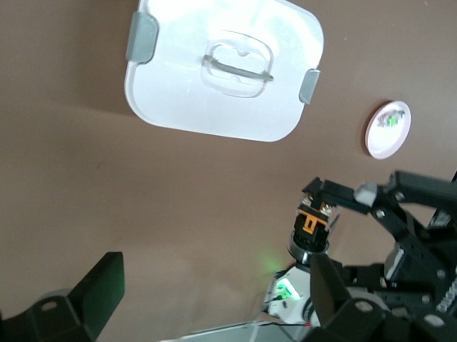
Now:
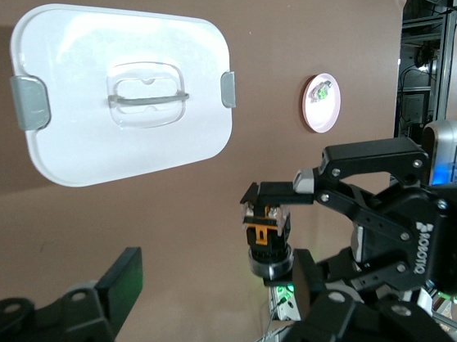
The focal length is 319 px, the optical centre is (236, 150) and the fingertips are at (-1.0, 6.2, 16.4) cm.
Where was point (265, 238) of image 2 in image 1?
[312, 228]
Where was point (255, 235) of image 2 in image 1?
[305, 222]
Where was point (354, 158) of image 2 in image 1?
[421, 189]
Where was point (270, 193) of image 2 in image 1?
[332, 192]
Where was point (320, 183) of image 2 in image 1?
[380, 200]
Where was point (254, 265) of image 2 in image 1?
[292, 246]
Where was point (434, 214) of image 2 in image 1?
out of view
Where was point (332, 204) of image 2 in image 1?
[384, 222]
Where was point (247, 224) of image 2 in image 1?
[301, 211]
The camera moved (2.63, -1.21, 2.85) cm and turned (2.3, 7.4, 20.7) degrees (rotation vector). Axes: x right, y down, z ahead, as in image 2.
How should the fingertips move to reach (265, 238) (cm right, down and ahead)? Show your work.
Same point in image 1: (312, 228)
Lens distortion: small
Without the rotation = (312, 228) rotated by (-2.3, -7.4, -20.7) degrees = (295, 215)
Shift in x = 295 − 265 = 30 px
Pixels from centre = 295 − 236 = 59 px
Depth = (focal length × move right − pixels from centre × move ahead) ÷ shift = (319 × 2.63 − 59 × 2.85) ÷ 30 = (838.97 − 168.15) ÷ 30 = 670.82 ÷ 30 = 22.4 cm
Right of the camera = (x − centre x) × depth ÷ focal length = (265 − 236) × 22.4 ÷ 319 = 2.0 cm
Down from the camera = (y − centre y) × depth ÷ focal length = (238 − 150) × 22.4 ÷ 319 = 6.2 cm
Offset = (right, down, depth) − fingertips = (2.0, 6.2, 22.4) − (-1.0, 6.2, 16.4) = (3.0, 0.0, 6.0) cm
Between the fingers? no
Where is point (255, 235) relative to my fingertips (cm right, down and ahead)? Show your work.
Same point in image 1: (305, 222)
Lens distortion: small
Without the rotation = (305, 222) rotated by (-2.3, -7.4, -20.7) degrees = (287, 212)
Shift in x = 287 − 255 = 32 px
Pixels from centre = 287 − 236 = 51 px
Depth = (focal length × move right − pixels from centre × move ahead) ÷ shift = (319 × 2.63 − 51 × 2.85) ÷ 32 = (838.97 − 145.35) ÷ 32 = 693.62 ÷ 32 = 21.7 cm
Right of the camera = (x − centre x) × depth ÷ focal length = (255 − 236) × 21.7 ÷ 319 = 1.3 cm
Down from the camera = (y − centre y) × depth ÷ focal length = (235 − 150) × 21.7 ÷ 319 = 5.8 cm
Offset = (right, down, depth) − fingertips = (1.3, 5.8, 21.7) − (-1.0, 6.2, 16.4) = (2.3, -0.4, 5.3) cm
Between the fingers? no
